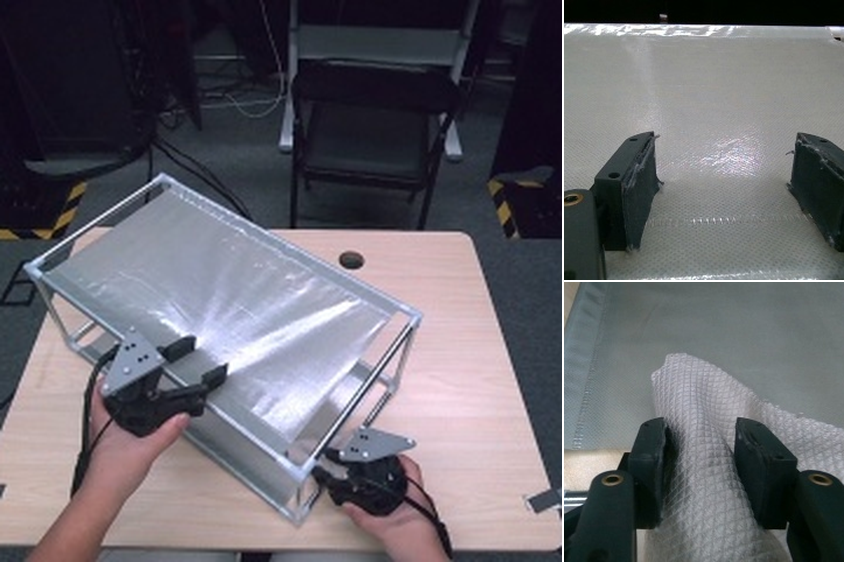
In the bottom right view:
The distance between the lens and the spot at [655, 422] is 90 millimeters.
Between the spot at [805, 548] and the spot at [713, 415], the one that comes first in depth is the spot at [805, 548].
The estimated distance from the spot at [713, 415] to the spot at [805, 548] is 60 millimeters.
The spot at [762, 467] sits 72 millimeters from the camera.
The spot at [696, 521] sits 73 millimeters from the camera.
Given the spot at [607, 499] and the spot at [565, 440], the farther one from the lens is the spot at [565, 440].
